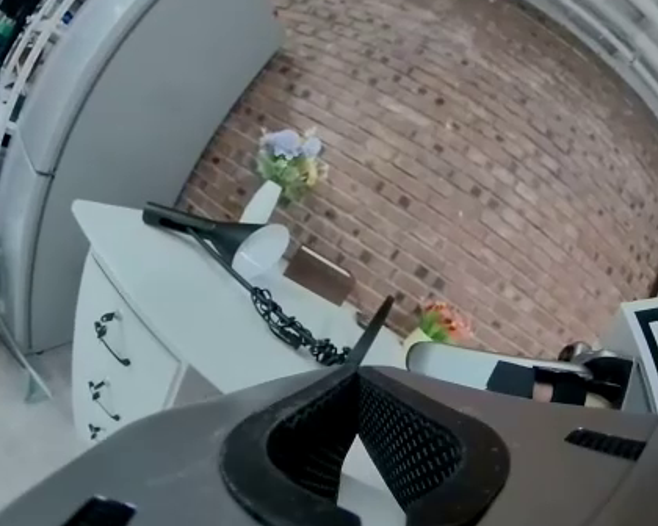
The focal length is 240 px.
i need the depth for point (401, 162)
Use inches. 29.6 in
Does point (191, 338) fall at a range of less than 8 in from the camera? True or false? false
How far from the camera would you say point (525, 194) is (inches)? 26.5 in
